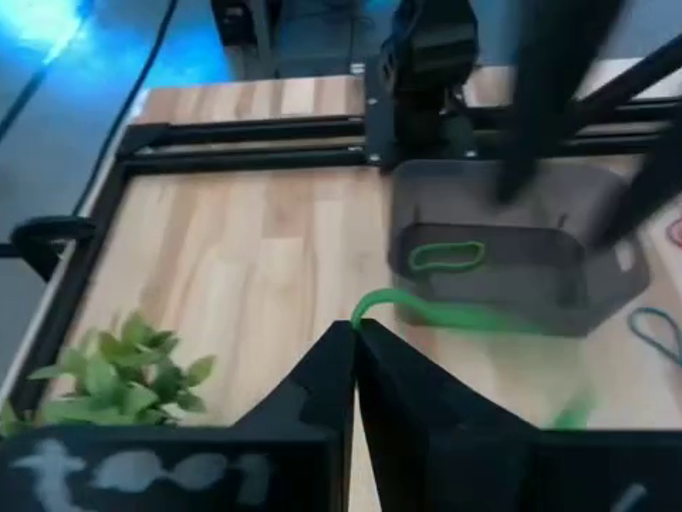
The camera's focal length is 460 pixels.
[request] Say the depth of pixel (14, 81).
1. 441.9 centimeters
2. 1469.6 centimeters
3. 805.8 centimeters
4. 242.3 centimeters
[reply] 4. 242.3 centimeters
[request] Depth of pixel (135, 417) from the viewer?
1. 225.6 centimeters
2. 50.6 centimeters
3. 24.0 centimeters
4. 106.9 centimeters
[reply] 3. 24.0 centimeters
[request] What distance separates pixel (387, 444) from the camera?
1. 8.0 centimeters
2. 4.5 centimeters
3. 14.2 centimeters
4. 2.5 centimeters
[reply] 1. 8.0 centimeters
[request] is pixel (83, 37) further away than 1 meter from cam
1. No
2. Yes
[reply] 2. Yes
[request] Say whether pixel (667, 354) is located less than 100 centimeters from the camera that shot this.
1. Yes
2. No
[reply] 1. Yes
